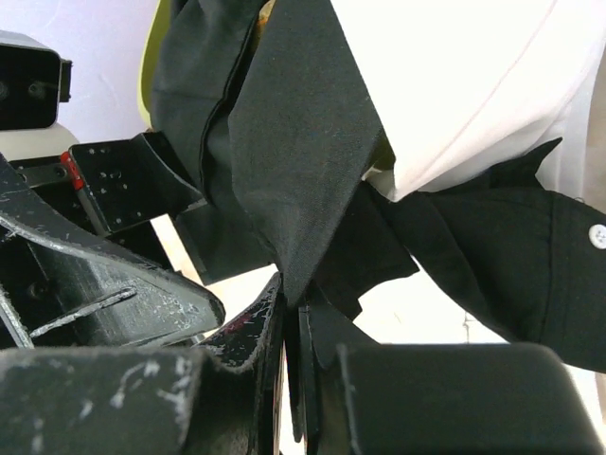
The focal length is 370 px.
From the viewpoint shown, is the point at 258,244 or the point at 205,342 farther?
the point at 258,244

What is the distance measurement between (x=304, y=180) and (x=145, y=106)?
0.233m

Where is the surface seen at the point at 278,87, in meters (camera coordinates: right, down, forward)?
(-0.009, -0.055, 0.142)

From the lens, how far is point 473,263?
186 mm

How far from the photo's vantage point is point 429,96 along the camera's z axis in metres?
0.105

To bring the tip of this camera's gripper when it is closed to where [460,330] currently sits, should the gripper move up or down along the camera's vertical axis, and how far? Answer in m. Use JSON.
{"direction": "down", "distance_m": 0.047}

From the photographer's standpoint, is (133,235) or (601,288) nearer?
(601,288)

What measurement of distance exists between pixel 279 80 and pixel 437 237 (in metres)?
0.109

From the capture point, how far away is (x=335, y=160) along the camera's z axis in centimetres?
11.4

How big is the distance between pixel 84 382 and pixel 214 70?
0.722ft

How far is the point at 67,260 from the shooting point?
0.143 metres

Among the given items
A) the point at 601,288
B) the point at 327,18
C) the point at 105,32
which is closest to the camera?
the point at 327,18

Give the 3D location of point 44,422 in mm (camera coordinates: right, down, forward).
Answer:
(-21, 16, 30)

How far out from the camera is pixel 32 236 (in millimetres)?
132

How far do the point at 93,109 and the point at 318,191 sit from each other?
60.0 cm

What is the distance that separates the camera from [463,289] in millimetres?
184

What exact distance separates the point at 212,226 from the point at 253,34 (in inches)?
4.38

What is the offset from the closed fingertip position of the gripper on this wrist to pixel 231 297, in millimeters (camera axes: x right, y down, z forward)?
(-82, 59, 294)

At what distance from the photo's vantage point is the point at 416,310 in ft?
0.905

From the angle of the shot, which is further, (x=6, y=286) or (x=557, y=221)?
(x=557, y=221)

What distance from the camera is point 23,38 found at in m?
0.181

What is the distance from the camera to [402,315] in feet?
0.931

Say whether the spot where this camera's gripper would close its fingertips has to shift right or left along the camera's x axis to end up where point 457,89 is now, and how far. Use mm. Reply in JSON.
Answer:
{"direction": "right", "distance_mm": 49}

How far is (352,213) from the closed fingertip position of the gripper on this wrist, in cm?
6.1

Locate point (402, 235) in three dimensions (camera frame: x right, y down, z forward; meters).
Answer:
(0.052, 0.003, 0.194)

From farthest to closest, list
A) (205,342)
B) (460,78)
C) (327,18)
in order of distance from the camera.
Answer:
(327,18) > (460,78) > (205,342)
